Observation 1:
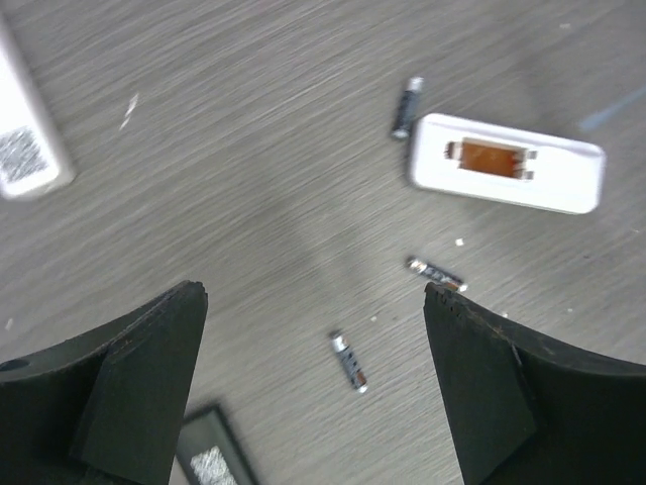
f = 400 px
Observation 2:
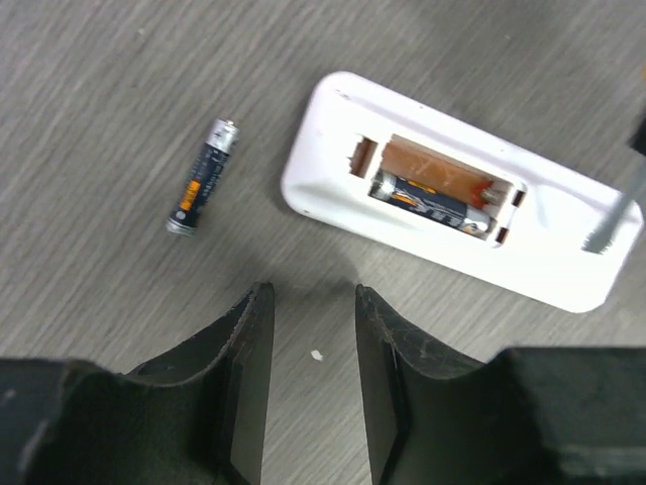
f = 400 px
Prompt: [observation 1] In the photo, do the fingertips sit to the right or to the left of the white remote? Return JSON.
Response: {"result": "right"}

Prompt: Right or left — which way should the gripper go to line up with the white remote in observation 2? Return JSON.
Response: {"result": "right"}

